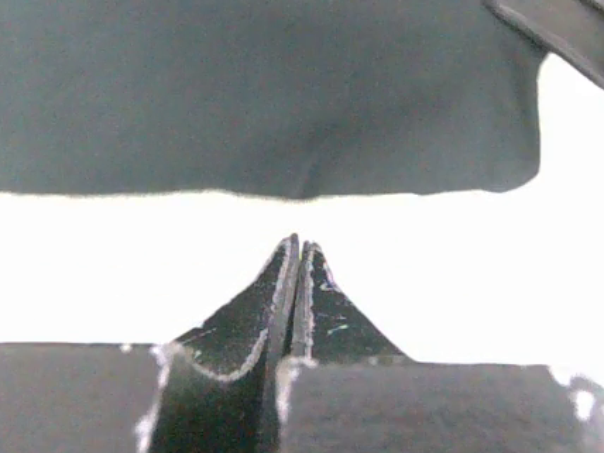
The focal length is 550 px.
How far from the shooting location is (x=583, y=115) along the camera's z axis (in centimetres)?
30.8

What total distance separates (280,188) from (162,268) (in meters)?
0.062

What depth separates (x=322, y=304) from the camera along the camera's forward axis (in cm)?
9.8

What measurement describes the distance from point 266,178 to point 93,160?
0.072 meters

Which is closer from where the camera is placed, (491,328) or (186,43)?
(186,43)

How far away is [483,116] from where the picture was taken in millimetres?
282

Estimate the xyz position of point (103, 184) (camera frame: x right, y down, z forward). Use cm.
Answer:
(-7.9, -1.7, 22.4)

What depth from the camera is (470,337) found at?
33.5 cm

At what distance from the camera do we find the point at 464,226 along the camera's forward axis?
0.995 ft

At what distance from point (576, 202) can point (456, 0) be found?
154 mm

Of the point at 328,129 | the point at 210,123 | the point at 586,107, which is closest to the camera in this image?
the point at 210,123

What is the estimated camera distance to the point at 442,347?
32.8 centimetres

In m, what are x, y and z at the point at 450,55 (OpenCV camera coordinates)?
(0.073, -0.083, 0.262)

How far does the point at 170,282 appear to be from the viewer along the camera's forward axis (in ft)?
0.819

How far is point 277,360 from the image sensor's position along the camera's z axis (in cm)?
7.5

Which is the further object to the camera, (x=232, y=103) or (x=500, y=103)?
(x=500, y=103)

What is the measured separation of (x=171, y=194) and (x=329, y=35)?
97 mm

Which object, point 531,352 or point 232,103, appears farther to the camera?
point 531,352

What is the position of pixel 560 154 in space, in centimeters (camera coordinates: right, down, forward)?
(15.1, -4.2, 31.2)

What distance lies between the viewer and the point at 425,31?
25.3cm

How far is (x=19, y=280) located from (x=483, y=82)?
0.759 ft

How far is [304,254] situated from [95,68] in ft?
0.423

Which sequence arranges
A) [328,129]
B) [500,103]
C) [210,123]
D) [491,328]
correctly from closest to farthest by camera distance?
[210,123], [328,129], [500,103], [491,328]
